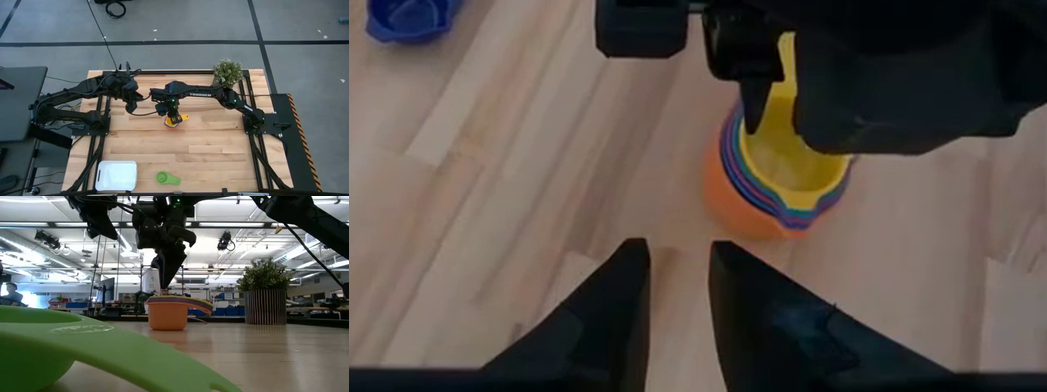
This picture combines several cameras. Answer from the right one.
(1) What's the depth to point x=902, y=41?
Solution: The range from the camera to point x=902, y=41 is 10.4 cm.
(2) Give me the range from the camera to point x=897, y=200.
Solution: From where the picture was taken, point x=897, y=200 is about 40.8 cm away.
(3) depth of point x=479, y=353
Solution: The distance between the lens and point x=479, y=353 is 30.0 cm.
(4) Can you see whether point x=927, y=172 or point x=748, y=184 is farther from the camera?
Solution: Given point x=927, y=172 and point x=748, y=184, the farther one from the lens is point x=927, y=172.
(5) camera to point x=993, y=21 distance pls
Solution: The camera is separated from point x=993, y=21 by 15.5 cm.
